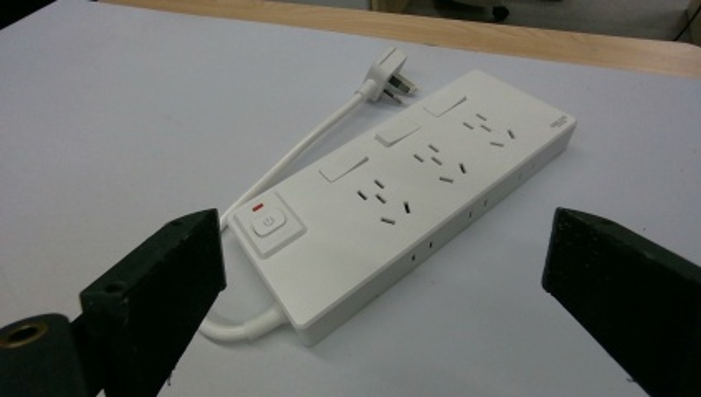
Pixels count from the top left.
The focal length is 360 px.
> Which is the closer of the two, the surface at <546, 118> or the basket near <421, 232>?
not in view
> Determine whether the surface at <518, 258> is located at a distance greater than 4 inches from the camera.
yes
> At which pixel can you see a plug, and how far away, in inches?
<386, 78>, 10.8 inches
